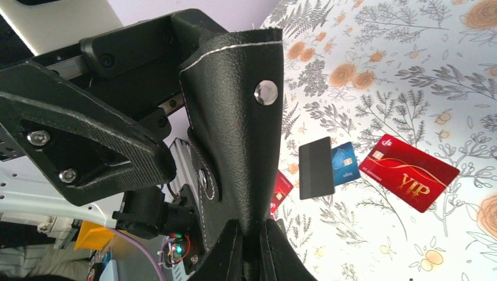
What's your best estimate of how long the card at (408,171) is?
about 0.083 m
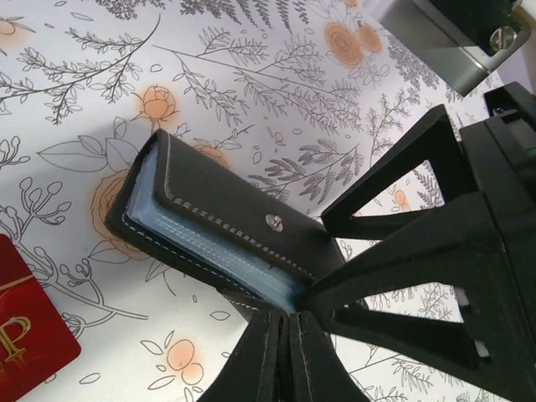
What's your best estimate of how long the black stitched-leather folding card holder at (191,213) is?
about 0.076 m
